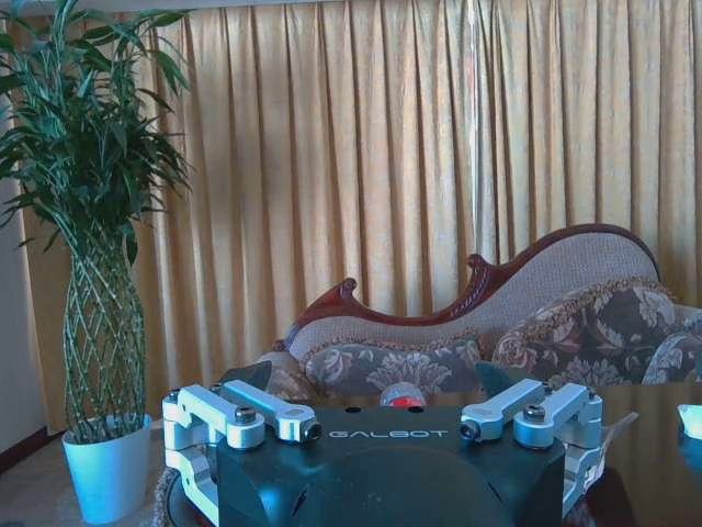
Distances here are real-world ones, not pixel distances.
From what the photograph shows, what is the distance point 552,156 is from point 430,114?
2.377 feet

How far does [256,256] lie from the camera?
2445 millimetres

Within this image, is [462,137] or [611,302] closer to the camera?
[611,302]

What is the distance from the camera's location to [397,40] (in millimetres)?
2347

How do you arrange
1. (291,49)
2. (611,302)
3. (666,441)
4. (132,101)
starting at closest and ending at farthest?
(666,441)
(611,302)
(132,101)
(291,49)

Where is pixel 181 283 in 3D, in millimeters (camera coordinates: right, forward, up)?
(-964, 2431, -86)

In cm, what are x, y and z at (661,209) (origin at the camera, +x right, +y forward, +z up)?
(174.8, 242.5, 33.6)

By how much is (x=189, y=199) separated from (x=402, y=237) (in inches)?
47.36

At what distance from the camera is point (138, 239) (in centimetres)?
240.5

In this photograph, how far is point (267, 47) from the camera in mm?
2347

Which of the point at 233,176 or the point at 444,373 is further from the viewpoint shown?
the point at 233,176

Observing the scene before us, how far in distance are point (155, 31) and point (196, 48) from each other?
0.758ft

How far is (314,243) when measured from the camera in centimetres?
242.9

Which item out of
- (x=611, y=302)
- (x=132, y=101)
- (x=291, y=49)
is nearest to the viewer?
(x=611, y=302)

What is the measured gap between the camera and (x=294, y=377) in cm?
158.7

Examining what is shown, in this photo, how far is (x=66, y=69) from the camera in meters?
1.67

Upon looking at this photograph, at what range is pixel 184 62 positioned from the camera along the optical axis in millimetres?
2341

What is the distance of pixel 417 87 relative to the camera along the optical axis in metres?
2.36

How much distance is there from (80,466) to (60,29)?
165.3 cm

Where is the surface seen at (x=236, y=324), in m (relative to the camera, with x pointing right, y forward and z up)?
(-0.667, 2.478, -0.320)

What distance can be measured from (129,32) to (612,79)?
7.961 ft

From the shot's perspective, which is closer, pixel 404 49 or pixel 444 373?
pixel 444 373

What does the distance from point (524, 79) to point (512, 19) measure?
33.3cm
